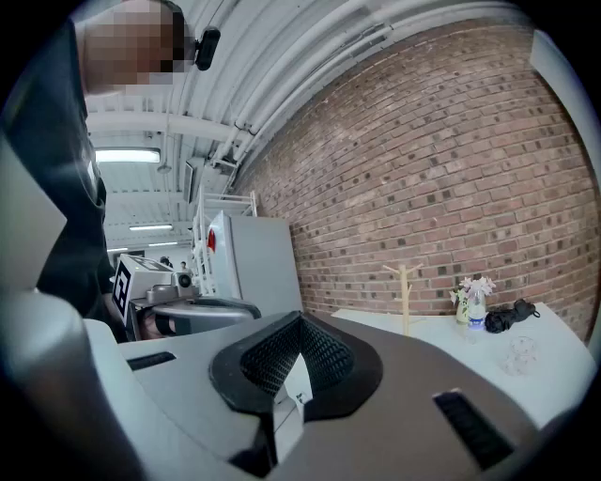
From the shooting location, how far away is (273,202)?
145.4 centimetres

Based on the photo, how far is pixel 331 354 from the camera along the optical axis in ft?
0.23

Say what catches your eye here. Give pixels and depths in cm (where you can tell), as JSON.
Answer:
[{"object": "mug tree", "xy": [406, 293], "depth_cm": 41.2}, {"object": "cup", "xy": [519, 355]}]

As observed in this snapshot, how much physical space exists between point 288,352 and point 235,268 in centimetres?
82.7

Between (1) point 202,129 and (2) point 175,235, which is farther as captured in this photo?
(2) point 175,235

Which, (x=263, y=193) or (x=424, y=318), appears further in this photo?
(x=263, y=193)

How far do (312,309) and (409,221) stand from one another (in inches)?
38.86

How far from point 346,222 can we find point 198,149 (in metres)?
2.36

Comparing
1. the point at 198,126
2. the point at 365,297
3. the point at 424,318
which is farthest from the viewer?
the point at 198,126

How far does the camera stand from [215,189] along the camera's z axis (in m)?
2.26

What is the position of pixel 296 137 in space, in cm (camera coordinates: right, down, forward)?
(-4.5, -100.1, 115.7)

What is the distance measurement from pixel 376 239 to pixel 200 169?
2.45 metres

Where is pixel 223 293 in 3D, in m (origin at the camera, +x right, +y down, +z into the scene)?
(-0.526, 0.341, 0.872)

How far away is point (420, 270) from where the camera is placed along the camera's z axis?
59.5 cm

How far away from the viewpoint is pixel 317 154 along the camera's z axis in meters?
1.00

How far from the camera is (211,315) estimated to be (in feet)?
0.33

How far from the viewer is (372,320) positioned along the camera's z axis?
27.18 inches

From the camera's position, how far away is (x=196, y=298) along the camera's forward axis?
0.15 meters
